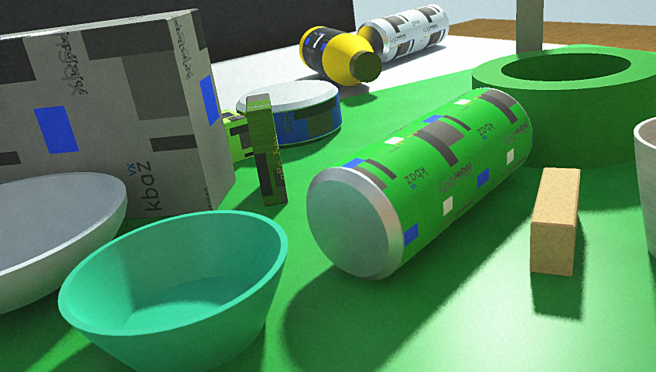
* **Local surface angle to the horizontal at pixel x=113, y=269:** 66°
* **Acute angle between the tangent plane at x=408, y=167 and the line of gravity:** 52°
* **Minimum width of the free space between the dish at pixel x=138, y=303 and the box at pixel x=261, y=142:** 6.6 centimeters
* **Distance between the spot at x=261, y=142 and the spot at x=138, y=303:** 11.4 centimeters
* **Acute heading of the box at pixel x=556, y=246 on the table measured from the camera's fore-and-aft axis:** 28°
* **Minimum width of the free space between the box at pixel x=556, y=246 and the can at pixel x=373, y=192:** 1.8 centimeters
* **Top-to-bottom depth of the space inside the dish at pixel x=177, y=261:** 2.7 centimeters
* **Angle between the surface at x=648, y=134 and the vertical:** 7°
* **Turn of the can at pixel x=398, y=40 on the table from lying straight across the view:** 44°
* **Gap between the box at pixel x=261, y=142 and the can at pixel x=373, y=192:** 6.0 centimeters
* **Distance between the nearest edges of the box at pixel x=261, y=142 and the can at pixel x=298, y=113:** 5.8 centimeters
